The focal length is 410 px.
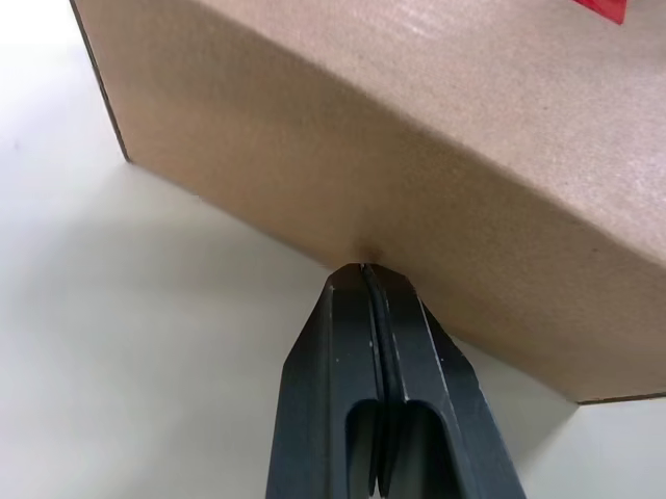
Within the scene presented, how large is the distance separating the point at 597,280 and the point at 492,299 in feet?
0.07

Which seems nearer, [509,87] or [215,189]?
[509,87]

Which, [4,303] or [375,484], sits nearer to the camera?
[375,484]

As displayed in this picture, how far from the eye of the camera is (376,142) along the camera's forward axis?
6.9cm

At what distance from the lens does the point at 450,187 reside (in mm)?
70

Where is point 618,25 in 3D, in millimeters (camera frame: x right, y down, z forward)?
(63, -50, 89)

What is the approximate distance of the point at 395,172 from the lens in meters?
0.07

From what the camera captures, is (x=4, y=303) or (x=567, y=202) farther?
(x=4, y=303)

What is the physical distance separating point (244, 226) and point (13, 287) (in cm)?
6.1

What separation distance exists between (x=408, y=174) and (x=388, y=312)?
0.079 ft

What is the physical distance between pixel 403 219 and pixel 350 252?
0.02m

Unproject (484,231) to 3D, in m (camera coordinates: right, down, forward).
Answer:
(0.027, -0.004, 0.074)

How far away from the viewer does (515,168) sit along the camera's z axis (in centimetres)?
6.3

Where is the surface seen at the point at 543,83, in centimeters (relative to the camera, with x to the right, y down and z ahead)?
(3.9, -3.1, 7.5)

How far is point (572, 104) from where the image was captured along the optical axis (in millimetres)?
74

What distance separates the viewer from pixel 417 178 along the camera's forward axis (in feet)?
0.23

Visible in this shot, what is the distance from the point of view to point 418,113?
0.06 metres

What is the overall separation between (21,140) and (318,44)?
0.10 m

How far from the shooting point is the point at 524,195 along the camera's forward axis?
0.07m

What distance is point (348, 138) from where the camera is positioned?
0.07 meters

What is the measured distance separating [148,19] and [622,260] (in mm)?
88
